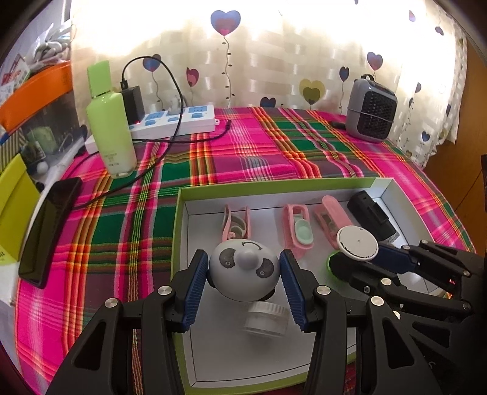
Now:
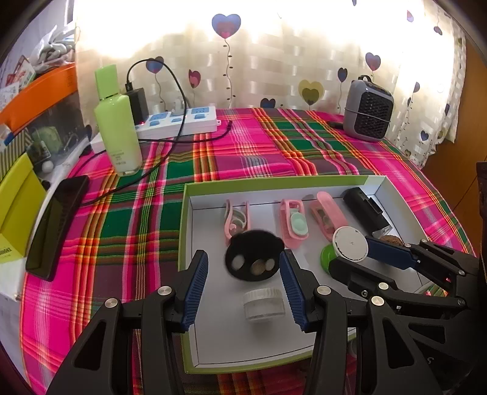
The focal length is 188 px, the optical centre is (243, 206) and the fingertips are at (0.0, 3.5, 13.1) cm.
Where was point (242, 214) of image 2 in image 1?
[241, 221]
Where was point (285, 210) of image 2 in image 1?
[288, 216]
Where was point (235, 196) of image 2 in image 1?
[234, 200]
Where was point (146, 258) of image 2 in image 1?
[138, 267]
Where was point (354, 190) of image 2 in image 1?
[360, 193]
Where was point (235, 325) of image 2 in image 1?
[234, 342]
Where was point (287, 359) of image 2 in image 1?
[289, 380]
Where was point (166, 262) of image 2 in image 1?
[159, 272]
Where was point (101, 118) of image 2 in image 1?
[93, 117]
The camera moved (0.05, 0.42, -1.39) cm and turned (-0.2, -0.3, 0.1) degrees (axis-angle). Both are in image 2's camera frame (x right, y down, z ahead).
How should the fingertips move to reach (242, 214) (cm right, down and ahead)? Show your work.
In image 1: (241, 221)
Lens distortion: small
With the camera's turn undone = (241, 221) rotated by (0.2, 0.3, -0.1) degrees = (242, 220)
Disparity in y = 220 - 214 = 6 px, too small to triangulate
Estimated depth ~ 16.5 cm
Right of the camera = (x - centre x) * depth / focal length = (242 - 243) * 16.5 / 188 = -0.1 cm
Down from the camera = (y - centre y) * depth / focal length = (214 - 206) * 16.5 / 188 = 0.7 cm
Offset = (right, down, depth) - fingertips = (-0.1, 0.7, 16.5) - (0.0, 3.5, 13.1) = (-0.1, -2.8, 3.4) cm
Between the fingers? no
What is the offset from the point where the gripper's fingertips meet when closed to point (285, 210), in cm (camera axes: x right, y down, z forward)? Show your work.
In image 1: (288, 216)
Lens distortion: small
With the camera's turn undone = (288, 216) rotated by (0.2, 0.3, -0.1) degrees = (289, 215)
Disparity in y = 215 - 210 = 5 px, too small to triangulate
Estimated depth ~ 16.4 cm
Right of the camera = (x - centre x) * depth / focal length = (285 - 243) * 16.4 / 188 = 3.7 cm
Down from the camera = (y - centre y) * depth / focal length = (210 - 206) * 16.4 / 188 = 0.3 cm
Offset = (right, down, depth) - fingertips = (3.7, 0.3, 16.4) - (0.0, 3.5, 13.1) = (3.7, -3.2, 3.3) cm
Between the fingers? no
